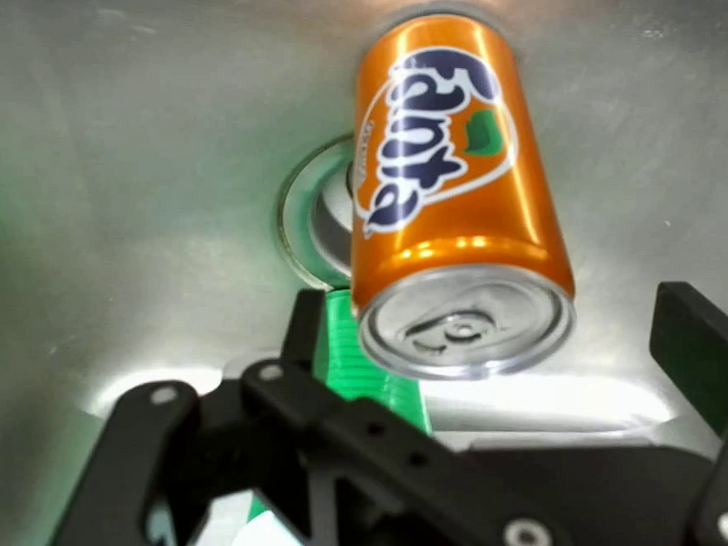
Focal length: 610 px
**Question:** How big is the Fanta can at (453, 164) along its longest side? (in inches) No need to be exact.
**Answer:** 4 inches

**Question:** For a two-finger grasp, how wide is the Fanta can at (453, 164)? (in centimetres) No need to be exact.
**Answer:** 5 centimetres

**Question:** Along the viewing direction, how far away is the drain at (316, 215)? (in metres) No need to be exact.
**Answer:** 0.28 metres

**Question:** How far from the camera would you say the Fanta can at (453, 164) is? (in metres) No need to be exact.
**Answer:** 0.15 metres

